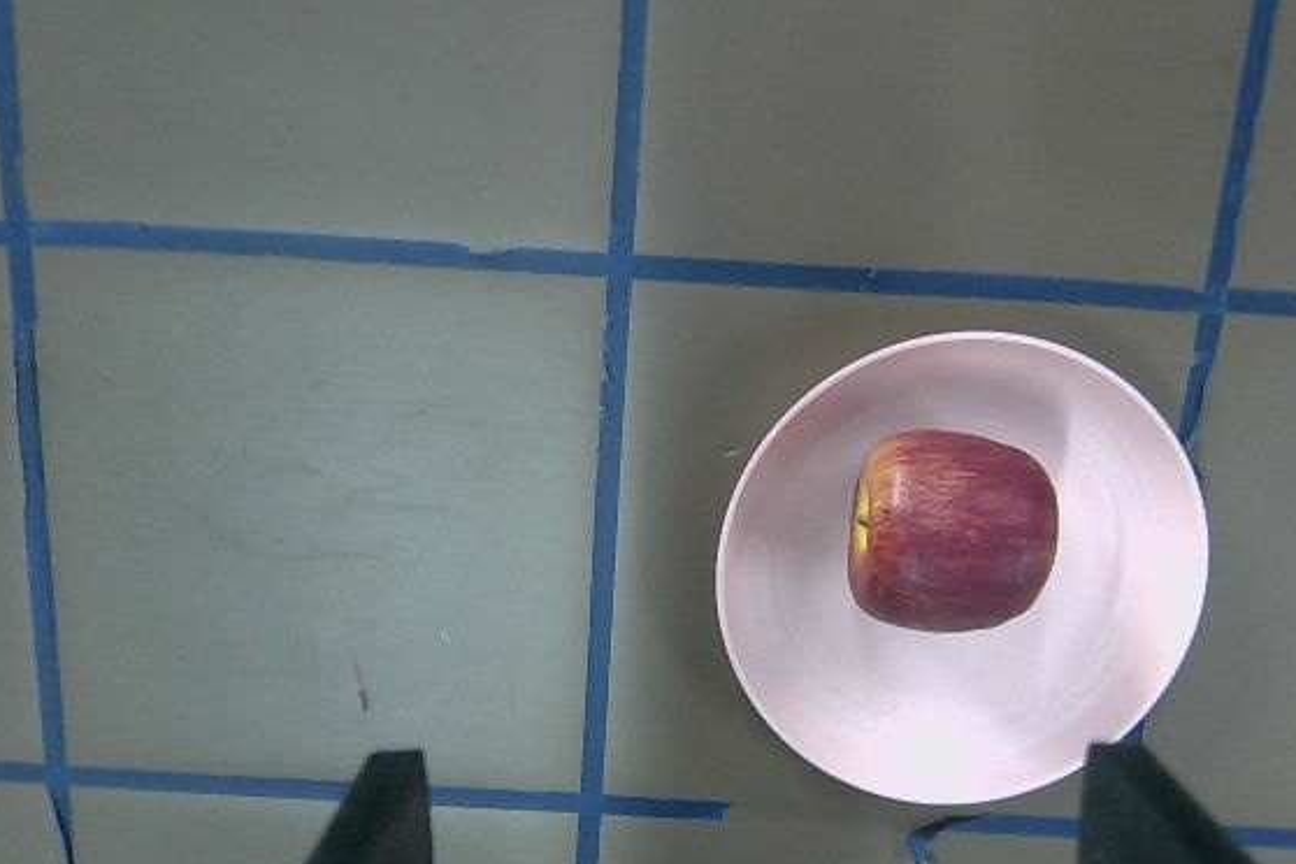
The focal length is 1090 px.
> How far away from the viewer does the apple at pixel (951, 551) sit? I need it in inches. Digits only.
14.7
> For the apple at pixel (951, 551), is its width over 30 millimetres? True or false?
True.
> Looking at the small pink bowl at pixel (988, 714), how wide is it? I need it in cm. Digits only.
19.5
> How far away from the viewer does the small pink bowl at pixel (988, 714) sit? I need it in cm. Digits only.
46.7
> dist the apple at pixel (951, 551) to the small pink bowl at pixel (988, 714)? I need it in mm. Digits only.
125
